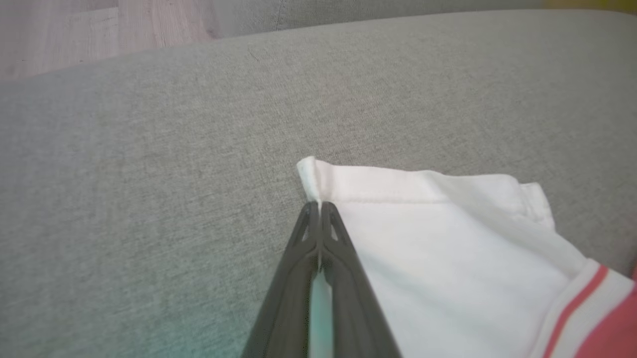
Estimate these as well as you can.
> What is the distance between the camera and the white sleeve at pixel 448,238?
116 millimeters
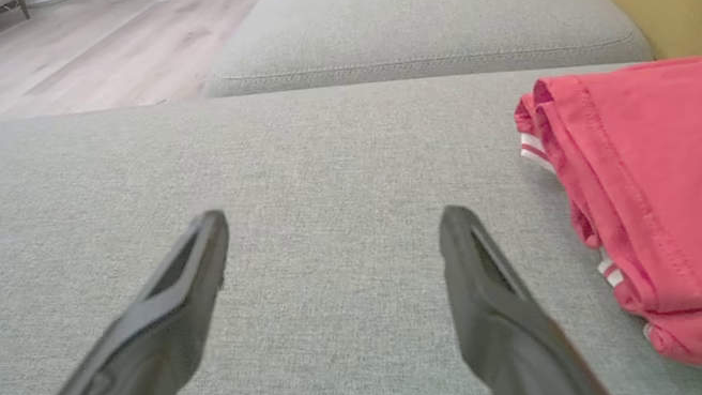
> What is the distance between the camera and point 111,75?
1770 millimeters
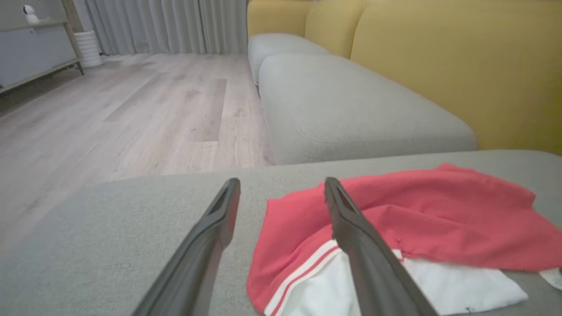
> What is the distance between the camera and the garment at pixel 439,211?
253 millimeters
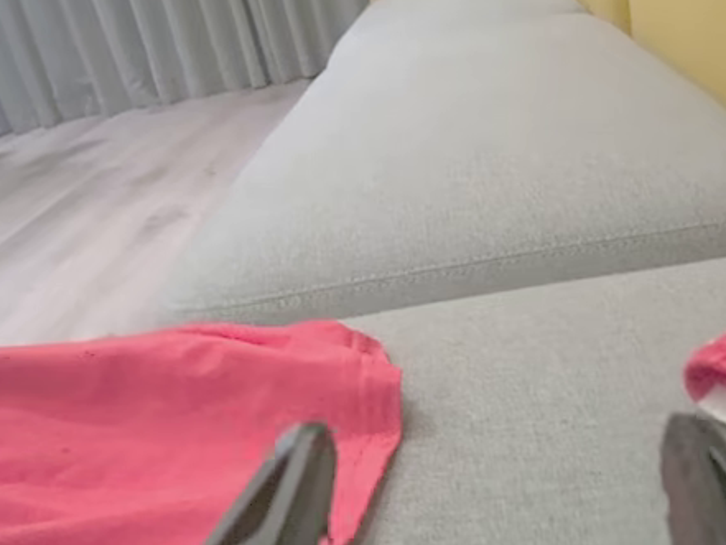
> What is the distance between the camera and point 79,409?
344 millimeters
